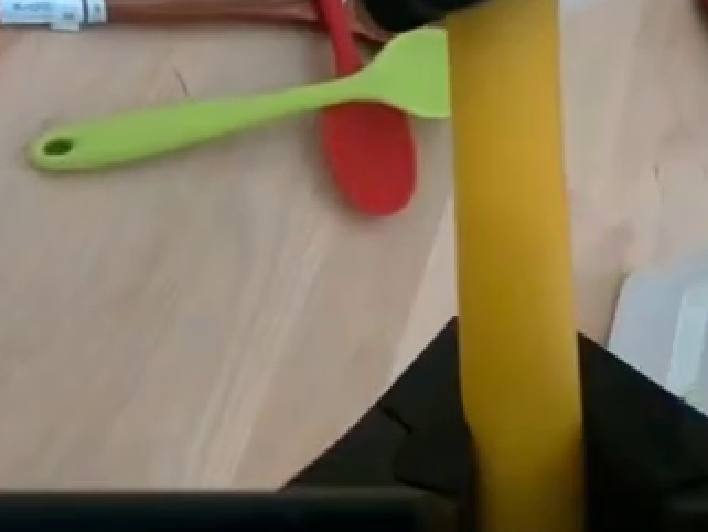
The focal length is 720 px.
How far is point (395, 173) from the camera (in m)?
0.328
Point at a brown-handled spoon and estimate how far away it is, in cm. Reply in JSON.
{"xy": [142, 7], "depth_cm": 28.7}
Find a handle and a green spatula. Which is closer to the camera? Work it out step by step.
Handle: at (521, 371), depth ≈ 7.6 cm
Green spatula: at (241, 109), depth ≈ 28.9 cm
Compare the depths: 7.6 < 28.9
Closer: handle
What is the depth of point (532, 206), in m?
0.077
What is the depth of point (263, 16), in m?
0.319
